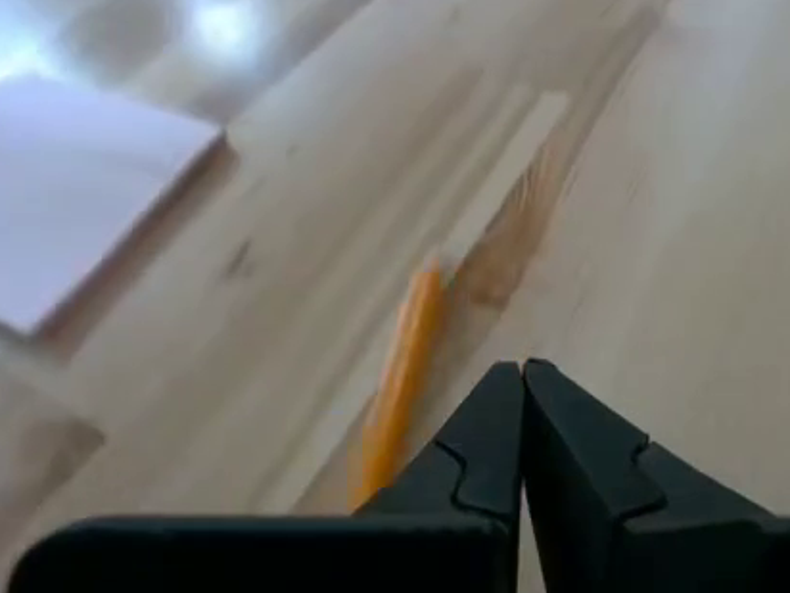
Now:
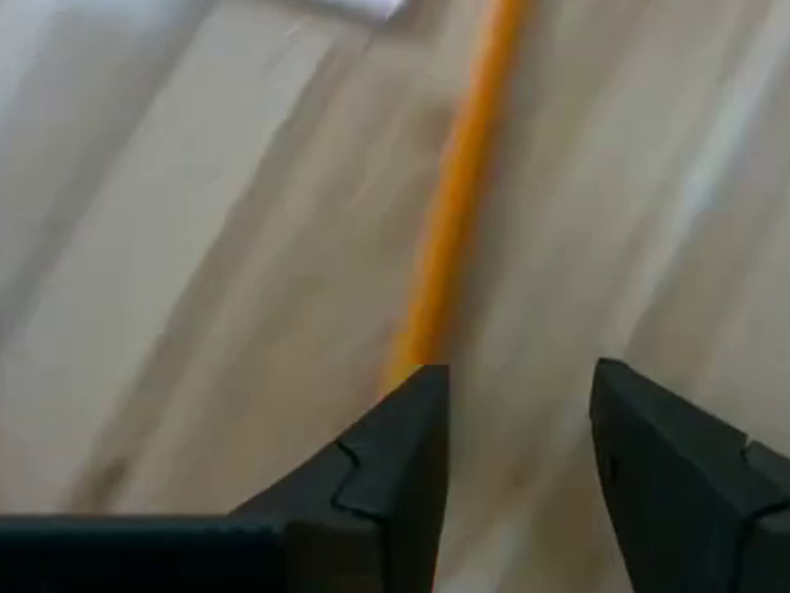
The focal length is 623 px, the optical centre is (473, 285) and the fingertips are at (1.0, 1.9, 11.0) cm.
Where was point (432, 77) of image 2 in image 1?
[53, 392]
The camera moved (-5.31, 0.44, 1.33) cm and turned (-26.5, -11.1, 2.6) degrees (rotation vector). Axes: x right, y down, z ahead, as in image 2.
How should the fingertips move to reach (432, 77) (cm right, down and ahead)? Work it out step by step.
In image 1: (53, 392)
Lens distortion: small
Corrected for the turn = (53, 392) rotated by (26.5, 11.1, -2.6) degrees = (203, 116)
Parallax in x = 203 − 432 = -229 px
Pixels from centre = 203 − 473 = -270 px
Depth = (focal length × move right − pixels from centre × move ahead) ÷ parallax = (623 × (-5.31) − (-270) × 1.33) ÷ (-229) = (-3308.13 − (-359.1)) ÷ (-229) = -2949.03 ÷ (-229) = 12.9 cm
Right of the camera = (x − centre x) × depth ÷ focal length = (432 − 473) × 12.9 ÷ 623 = -0.8 cm
Down from the camera = (y − centre y) × depth ÷ focal length = (77 − 285) × 12.9 ÷ 623 = -4.3 cm
From the fingertips = (right, down, depth) − fingertips = (-0.8, -4.3, 12.9) − (1.0, 1.9, 11.0) = (-1.8, -6.2, 1.9) cm
Between the fingers? no
